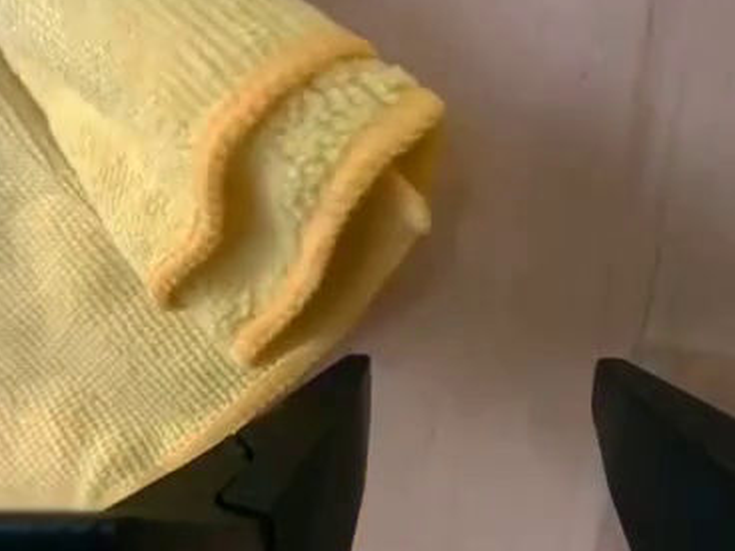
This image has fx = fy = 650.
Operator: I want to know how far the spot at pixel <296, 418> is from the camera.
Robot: 8.1 centimeters.
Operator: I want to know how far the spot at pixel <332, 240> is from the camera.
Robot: 10.1 centimeters.
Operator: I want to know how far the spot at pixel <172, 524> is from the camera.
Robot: 4.2 centimeters.
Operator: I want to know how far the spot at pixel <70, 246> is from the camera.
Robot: 13.6 centimeters.
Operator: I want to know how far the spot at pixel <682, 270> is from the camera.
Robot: 10.9 centimeters.
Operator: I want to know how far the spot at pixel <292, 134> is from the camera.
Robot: 9.8 centimeters.
